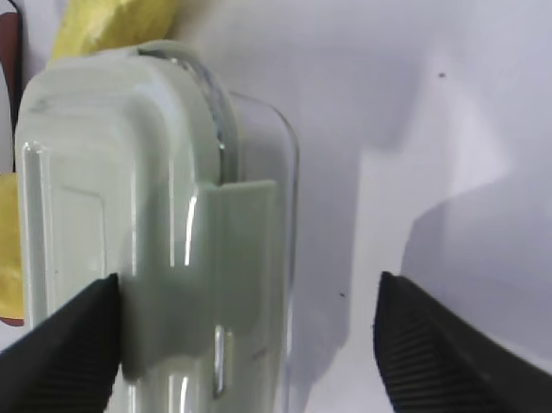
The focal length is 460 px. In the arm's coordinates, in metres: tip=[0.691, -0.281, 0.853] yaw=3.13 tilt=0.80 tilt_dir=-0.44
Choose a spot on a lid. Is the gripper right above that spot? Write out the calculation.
Lid: pixel (138, 235)
Going straight down, the gripper lands at: (248, 305)
Offset right in the picture ≈ -0.008 m
Offset up in the picture ≈ 0.021 m
Picture right, in the arm's axes = (cos(yaw), sin(yaw)) = (cos(3.13), sin(3.13)) = (-1.000, 0.012)
Picture up, in the arm's axes = (-sin(yaw), cos(yaw)) = (-0.012, -1.000)
Move = offset right × picture right + offset up × picture up = -0.008 × (-1.000, 0.012) + 0.021 × (-0.012, -1.000) = (0.008, -0.021) m
New position = tip + move = (0.691, -0.281) + (0.008, -0.021) = (0.699, -0.302) m
Distance to move = √(0.008² + (-0.021)²) = 0.022 m
Lined up (within 0.02 m)? 0.022 ≥ 0.02, so no
